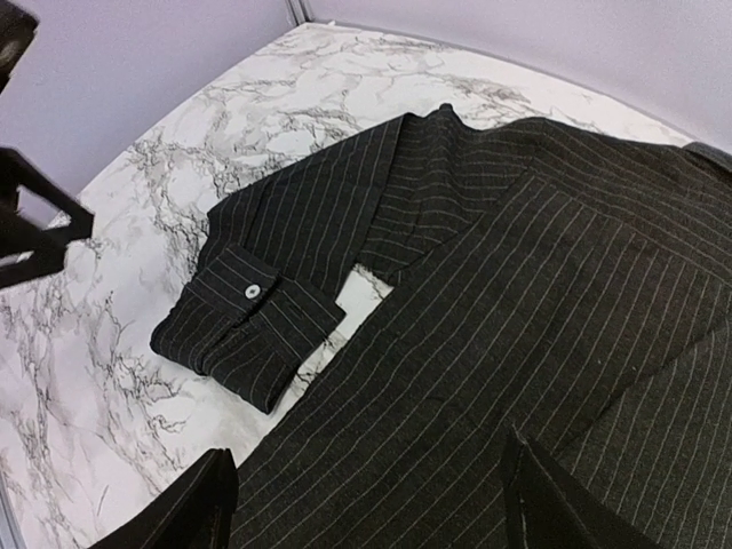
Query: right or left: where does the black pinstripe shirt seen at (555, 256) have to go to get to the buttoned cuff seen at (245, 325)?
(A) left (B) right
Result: A
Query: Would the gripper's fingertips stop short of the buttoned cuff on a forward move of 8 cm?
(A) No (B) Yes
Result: B
